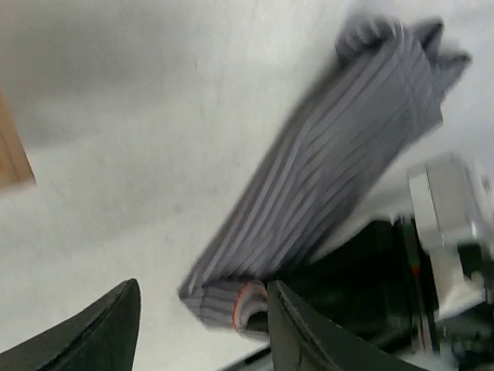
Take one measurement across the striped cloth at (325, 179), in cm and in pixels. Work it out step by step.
Physical size ≈ 21.8 cm
Endpoints: (231, 327), (428, 20)
Size in pixels = sqrt((428 - 231)^2 + (327 - 20)^2) = 365 px
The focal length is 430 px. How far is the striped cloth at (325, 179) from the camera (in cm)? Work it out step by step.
Depth = focal length * physical size / size in pixels = 430 * 21.8 / 365 = 25.7 cm
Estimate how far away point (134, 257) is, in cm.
24.3
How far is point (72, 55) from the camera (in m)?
0.163
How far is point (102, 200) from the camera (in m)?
0.209
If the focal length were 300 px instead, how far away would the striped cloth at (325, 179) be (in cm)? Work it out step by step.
Depth = focal length * physical size / size in pixels = 300 * 21.8 / 365 = 17.9 cm
